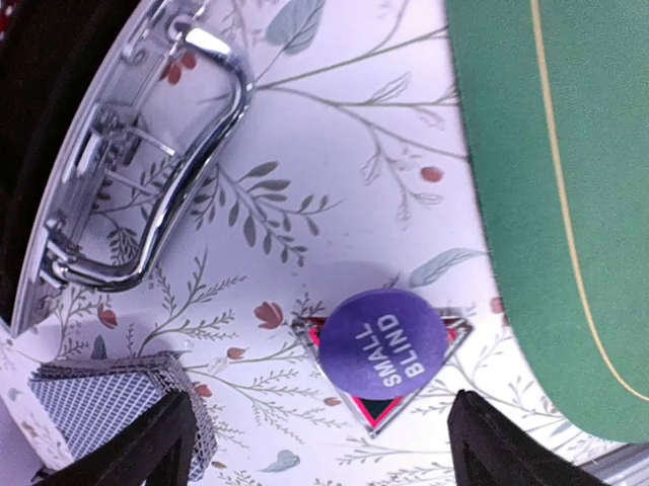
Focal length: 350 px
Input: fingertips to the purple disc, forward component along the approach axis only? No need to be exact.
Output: 26 millimetres
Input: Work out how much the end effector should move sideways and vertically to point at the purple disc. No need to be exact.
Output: right: 21 millimetres / up: 4 millimetres
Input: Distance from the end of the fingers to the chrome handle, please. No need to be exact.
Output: 102 millimetres
